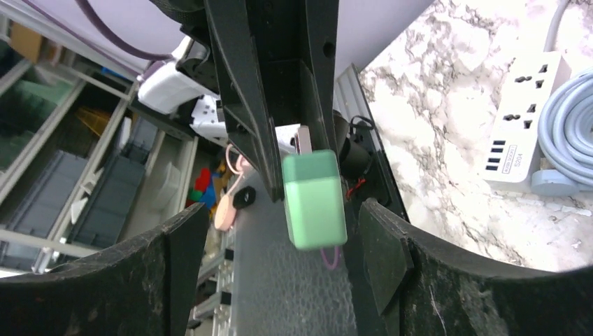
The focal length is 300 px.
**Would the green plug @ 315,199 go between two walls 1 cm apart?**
Nope

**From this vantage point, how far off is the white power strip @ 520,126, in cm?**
I'd estimate 33.0 cm.

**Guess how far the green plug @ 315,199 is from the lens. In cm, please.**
About 14.1 cm.

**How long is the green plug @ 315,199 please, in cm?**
I'd guess 4.5 cm.

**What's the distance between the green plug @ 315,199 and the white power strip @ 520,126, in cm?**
Approximately 30.9 cm.

